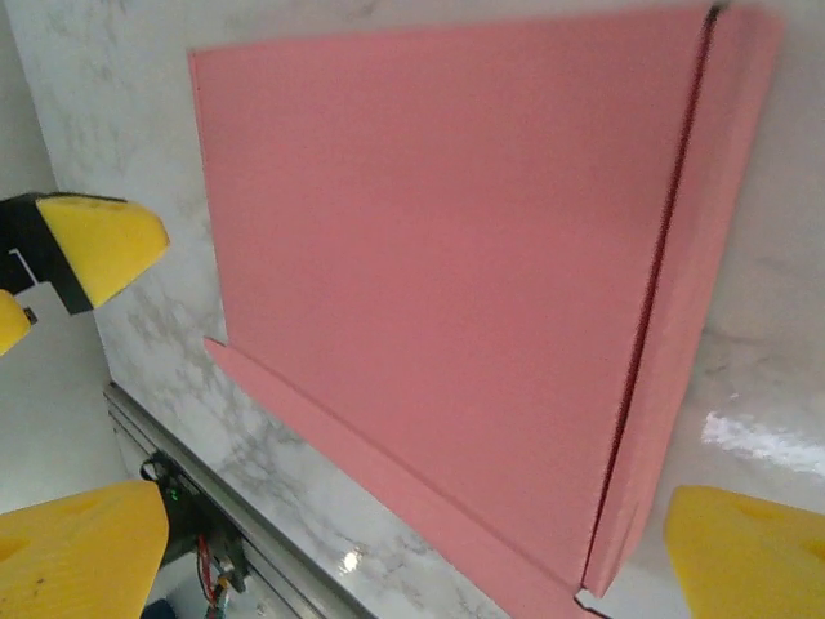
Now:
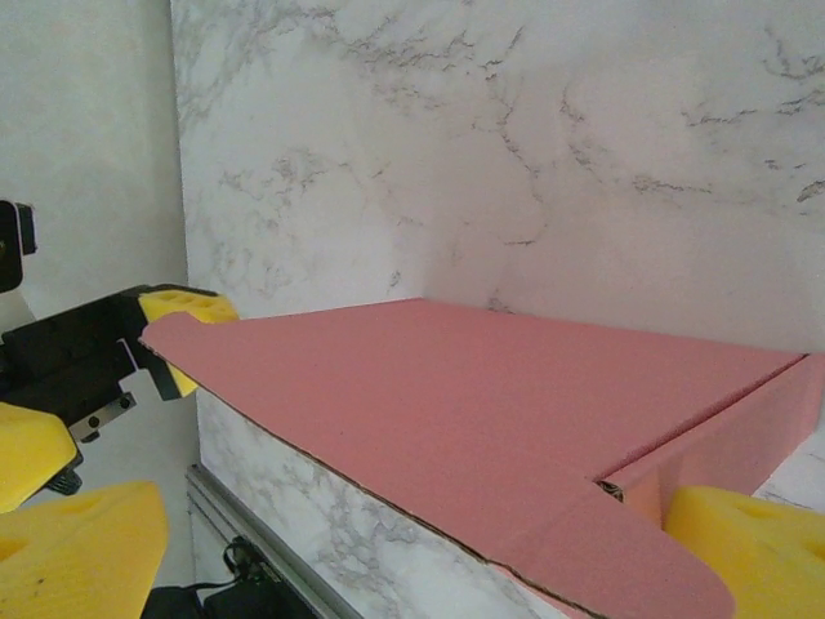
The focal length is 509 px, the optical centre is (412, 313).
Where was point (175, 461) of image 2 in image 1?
[88, 380]
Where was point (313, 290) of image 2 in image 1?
[160, 152]
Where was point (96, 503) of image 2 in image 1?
on the gripper
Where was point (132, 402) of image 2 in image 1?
moved
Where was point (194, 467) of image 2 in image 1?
[111, 386]
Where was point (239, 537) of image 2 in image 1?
[158, 452]
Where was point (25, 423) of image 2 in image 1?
out of view
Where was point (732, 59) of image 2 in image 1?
out of view
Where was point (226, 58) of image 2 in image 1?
out of view
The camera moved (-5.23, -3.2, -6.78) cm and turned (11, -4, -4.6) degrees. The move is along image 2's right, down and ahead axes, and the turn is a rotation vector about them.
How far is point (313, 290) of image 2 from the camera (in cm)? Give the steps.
Match in image 1: (160, 152)
Lens distortion: small
Without the rotation = (160, 152) rotated by (-11, 4, 4.6) degrees = (221, 241)
Shift in x = 221 - 313 = -92 px
Pixels from centre = 221 - 412 = -191 px
Depth = (focal length · move right - pixels from centre · move ahead) / shift = (509 · (-5.23) - (-191) · (-6.78)) / (-92) = (-2662.07 - 1294.98) / (-92) = -3957.05 / (-92) = 43.0 cm
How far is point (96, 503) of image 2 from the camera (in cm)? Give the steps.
Match in image 1: it moves with the camera, so can't triangulate
Depth ≈ 8.1 cm
